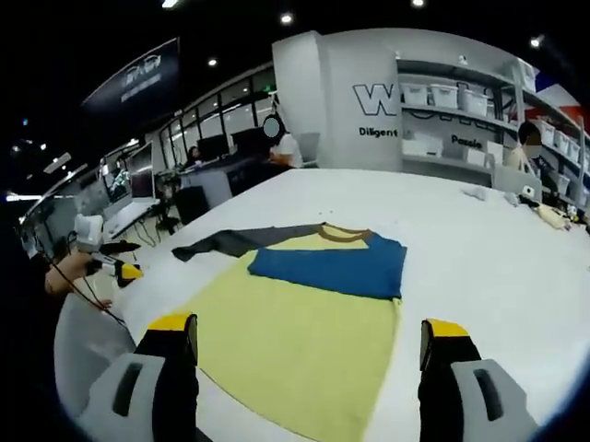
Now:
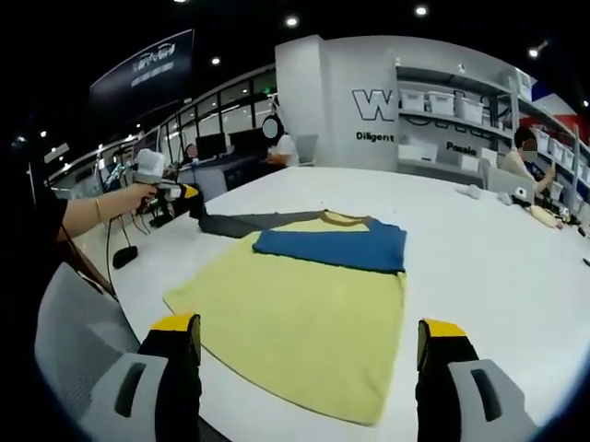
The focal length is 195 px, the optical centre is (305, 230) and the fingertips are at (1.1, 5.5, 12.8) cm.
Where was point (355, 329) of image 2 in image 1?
[344, 360]
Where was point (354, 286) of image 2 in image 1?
[348, 314]
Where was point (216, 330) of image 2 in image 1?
[213, 355]
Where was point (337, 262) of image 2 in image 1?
[332, 287]
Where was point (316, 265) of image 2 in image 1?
[312, 290]
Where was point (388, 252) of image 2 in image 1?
[385, 275]
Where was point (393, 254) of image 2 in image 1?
[390, 277]
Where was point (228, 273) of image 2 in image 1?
[225, 298]
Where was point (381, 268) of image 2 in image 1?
[376, 293]
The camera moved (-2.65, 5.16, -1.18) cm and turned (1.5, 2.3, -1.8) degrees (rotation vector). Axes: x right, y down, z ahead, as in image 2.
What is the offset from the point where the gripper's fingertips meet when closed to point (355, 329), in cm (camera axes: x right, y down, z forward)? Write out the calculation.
Match in image 1: (344, 360)
Lens distortion: too large to triangulate
Estimated depth ≈ 21.8 cm
Right of the camera ≈ 6.3 cm
Down from the camera ≈ 12.5 cm
Offset = (right, down, depth) - fingertips = (6.3, 12.5, 21.8) - (1.1, 5.5, 12.8) = (5.2, 7.0, 9.0) cm
Between the fingers? no
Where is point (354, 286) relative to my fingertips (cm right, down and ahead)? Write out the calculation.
Match in image 1: (348, 314)
Lens distortion: too large to triangulate
Estimated depth ≈ 28.6 cm
Right of the camera ≈ 7.6 cm
Down from the camera ≈ 8.8 cm
Offset = (right, down, depth) - fingertips = (7.6, 8.8, 28.6) - (1.1, 5.5, 12.8) = (6.5, 3.3, 15.8) cm
Between the fingers? no
